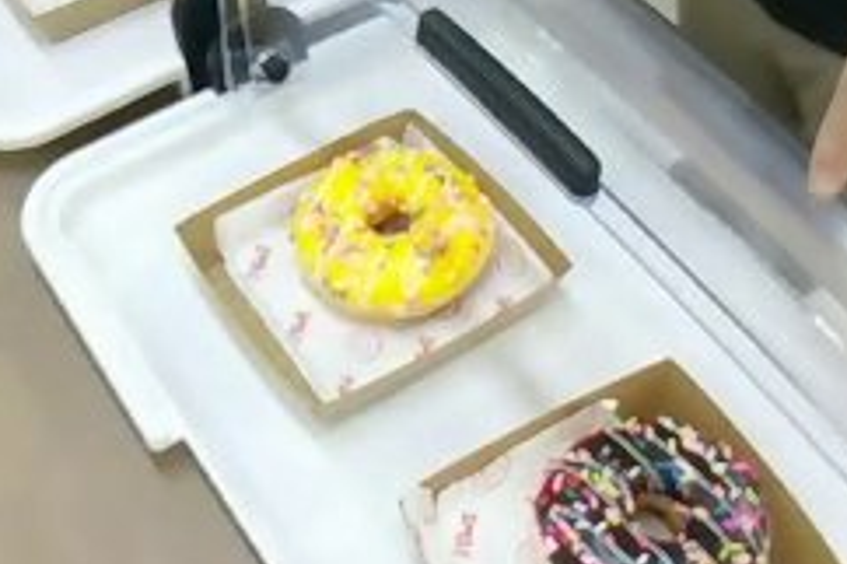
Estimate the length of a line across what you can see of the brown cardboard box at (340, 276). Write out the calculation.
True size ≈ 14.3 cm
Edge pixels: (244, 329), (503, 189)
Apparent size = √((503 - 244)² + (329 - 189)²) = 294 px
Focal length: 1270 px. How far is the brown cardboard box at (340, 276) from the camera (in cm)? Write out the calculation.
Distance from the camera = focal length · true size / apparent size = 1270 · 14.3 / 294 = 61.8 cm
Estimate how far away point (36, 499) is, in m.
0.564
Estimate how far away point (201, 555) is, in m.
0.541
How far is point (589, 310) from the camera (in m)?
0.588
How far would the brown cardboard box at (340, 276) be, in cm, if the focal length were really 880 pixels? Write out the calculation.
Distance from the camera = focal length · true size / apparent size = 880 · 14.3 / 294 = 42.8 cm
